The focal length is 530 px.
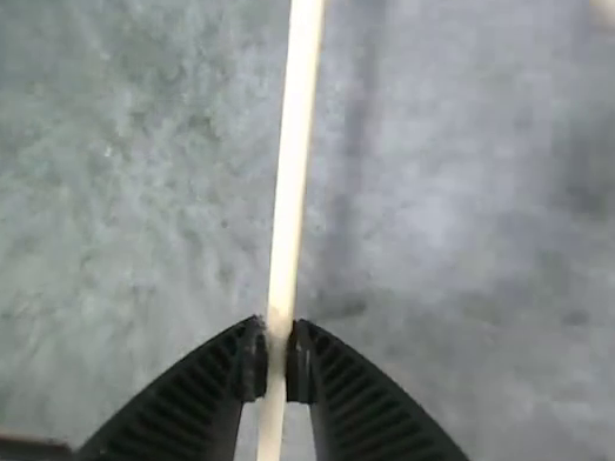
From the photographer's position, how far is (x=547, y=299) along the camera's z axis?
0.168 metres

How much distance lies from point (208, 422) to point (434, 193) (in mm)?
90

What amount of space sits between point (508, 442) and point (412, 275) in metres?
0.078

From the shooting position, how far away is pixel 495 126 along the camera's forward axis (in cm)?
14.7

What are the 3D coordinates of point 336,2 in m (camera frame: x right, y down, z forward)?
(0.007, -0.055, 0.131)

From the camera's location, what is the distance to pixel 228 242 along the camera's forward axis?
15.0 cm

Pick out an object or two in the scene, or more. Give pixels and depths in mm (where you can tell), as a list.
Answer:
- fuzzy grey worktop (73,145): 139 mm
- slim pale wooden chopstick (289,180)

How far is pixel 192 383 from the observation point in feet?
0.338

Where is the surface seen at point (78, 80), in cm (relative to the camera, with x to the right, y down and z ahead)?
(-5.7, -3.7, 13.3)

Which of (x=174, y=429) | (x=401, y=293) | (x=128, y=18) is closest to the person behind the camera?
(x=174, y=429)

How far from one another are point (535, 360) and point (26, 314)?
16.0cm

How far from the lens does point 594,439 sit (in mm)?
193

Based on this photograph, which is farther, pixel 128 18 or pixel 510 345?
pixel 510 345

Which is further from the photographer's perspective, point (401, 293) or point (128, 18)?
point (401, 293)

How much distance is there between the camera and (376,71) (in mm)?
138

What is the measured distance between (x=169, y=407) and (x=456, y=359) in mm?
107

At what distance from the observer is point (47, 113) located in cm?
13.5

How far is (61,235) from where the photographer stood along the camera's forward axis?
14.7cm
